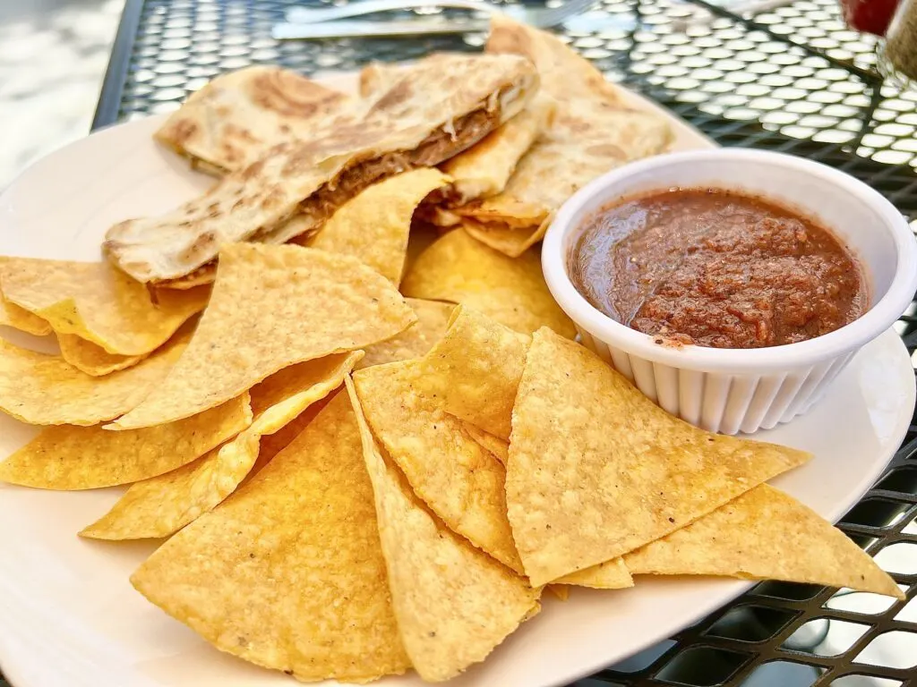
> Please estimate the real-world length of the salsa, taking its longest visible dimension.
Around 6.9 cm long.
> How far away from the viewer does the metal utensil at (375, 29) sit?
The metal utensil at (375, 29) sits about 43.7 cm away.
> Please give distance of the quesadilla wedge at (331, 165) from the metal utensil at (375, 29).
Approximately 12.8 cm.
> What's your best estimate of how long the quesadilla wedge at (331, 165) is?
I'd put the quesadilla wedge at (331, 165) at 12.5 cm.
